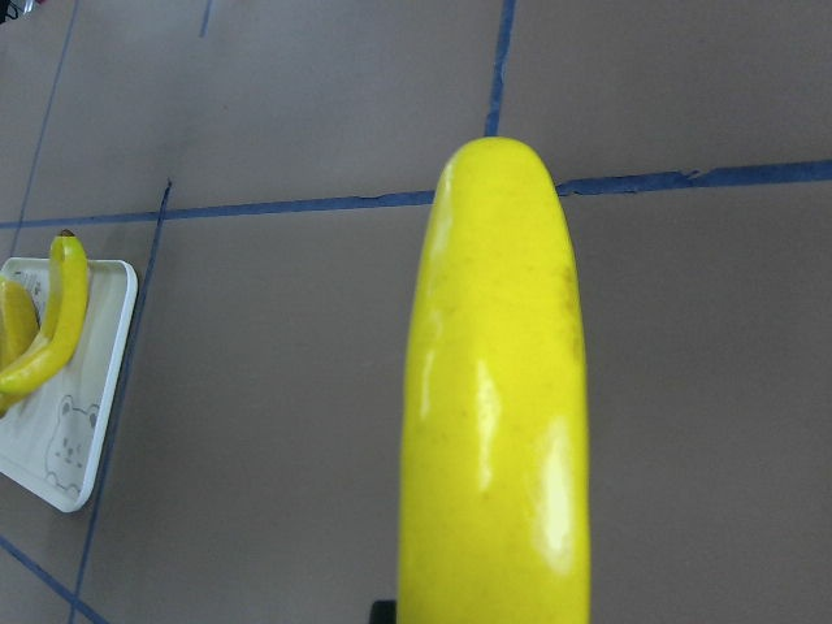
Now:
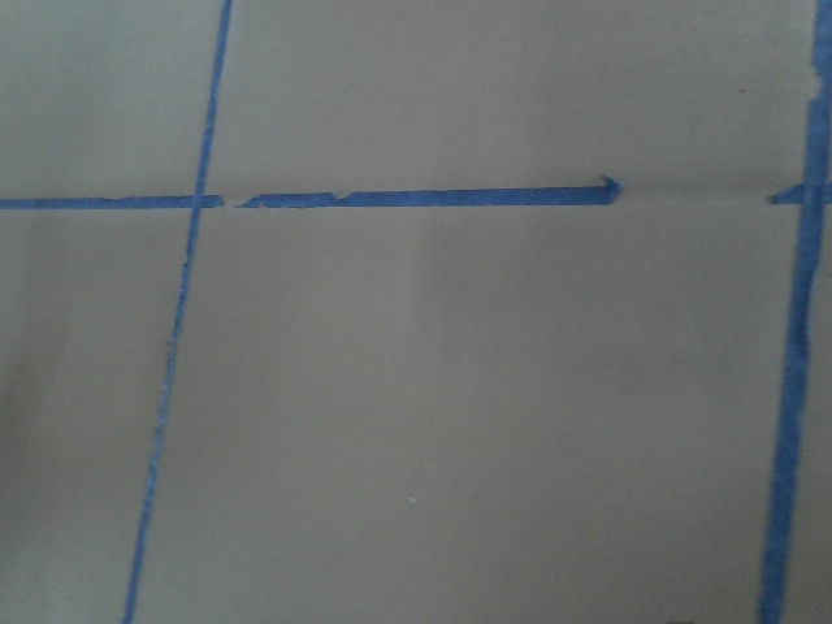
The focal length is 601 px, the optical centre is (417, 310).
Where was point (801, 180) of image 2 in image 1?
out of view
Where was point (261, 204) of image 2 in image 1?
[572, 193]
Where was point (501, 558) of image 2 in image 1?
out of view
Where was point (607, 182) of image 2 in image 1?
out of view
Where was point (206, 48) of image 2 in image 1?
[489, 27]
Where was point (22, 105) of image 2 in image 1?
[264, 110]
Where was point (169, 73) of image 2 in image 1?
[441, 59]
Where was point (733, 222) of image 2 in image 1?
out of view
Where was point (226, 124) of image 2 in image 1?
[520, 106]
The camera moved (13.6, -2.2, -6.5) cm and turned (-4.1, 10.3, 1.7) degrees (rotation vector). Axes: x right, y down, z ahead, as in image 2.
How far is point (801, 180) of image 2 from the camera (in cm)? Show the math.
In image 1: out of view, so can't triangulate
Depth by eye ≈ 28.1 cm
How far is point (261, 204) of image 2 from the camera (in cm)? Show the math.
In image 1: (572, 193)
Lens distortion: small
Without the rotation = (572, 193) rotated by (4.1, -10.3, -1.7) degrees = (458, 149)
Shift in x = 458 - 261 = 197 px
Pixels from centre = 458 - 417 = 41 px
Depth = (focal length · move right - pixels from centre · move ahead) / shift = (601 · 13.6 - 41 · (-6.5)) / 197 = (8173.6 - (-266.5)) / 197 = 8440.1 / 197 = 42.8 cm
